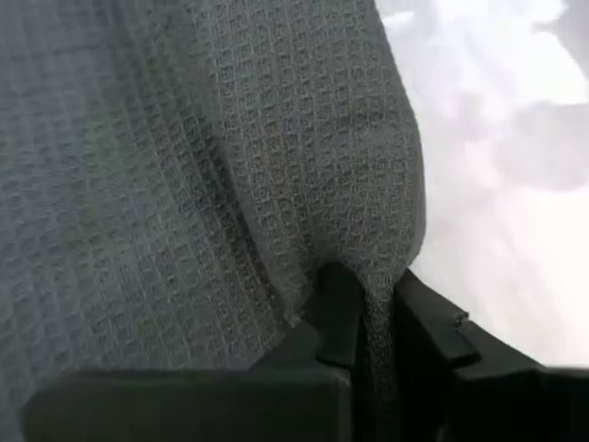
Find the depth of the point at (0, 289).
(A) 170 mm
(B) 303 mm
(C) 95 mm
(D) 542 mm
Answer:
(C)
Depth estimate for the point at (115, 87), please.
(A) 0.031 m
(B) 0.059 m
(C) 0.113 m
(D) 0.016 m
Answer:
(C)
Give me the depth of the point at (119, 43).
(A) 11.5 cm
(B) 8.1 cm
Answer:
(A)
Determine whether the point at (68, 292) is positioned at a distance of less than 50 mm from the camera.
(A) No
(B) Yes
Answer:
(A)
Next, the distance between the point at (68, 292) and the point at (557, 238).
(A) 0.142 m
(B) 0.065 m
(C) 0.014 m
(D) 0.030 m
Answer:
(A)
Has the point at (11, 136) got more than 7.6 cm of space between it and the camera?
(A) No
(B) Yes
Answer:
(B)
